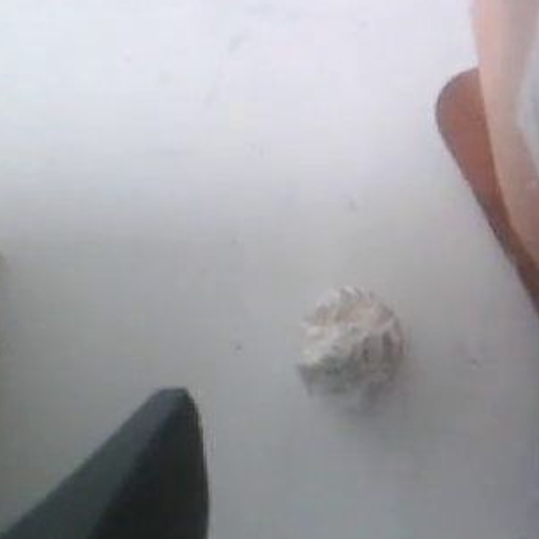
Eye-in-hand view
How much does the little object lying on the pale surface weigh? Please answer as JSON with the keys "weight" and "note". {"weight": null, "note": "The photo doesn't show how much it weighs, so I can't tell."}
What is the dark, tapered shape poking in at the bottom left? Probably a gripper finger
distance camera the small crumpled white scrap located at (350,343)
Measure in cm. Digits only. 14.9
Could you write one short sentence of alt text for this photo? A small, ridged, whitish lump sits on a pale surface, with blurry dark and reddish-brown shapes at the edges.
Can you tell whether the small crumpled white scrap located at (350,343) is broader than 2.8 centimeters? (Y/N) N
